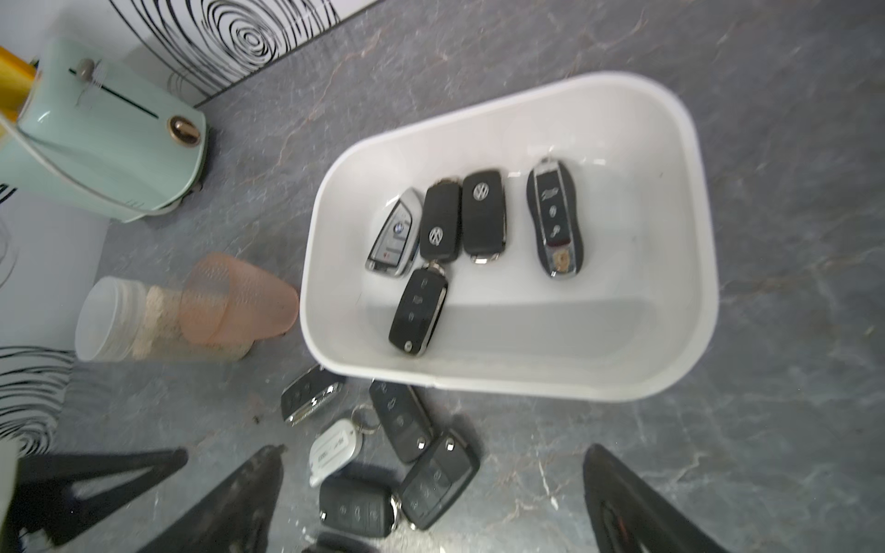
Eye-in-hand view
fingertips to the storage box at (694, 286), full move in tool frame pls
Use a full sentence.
It's 116 mm to the right, 22 mm up and 60 mm forward.
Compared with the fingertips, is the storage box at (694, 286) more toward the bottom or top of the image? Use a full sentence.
The storage box at (694, 286) is closer to the top edge than the fingertips.
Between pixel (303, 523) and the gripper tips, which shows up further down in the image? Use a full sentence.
In the image, pixel (303, 523) appears further down.
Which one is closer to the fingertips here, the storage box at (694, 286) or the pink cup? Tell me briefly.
Closest is the storage box.
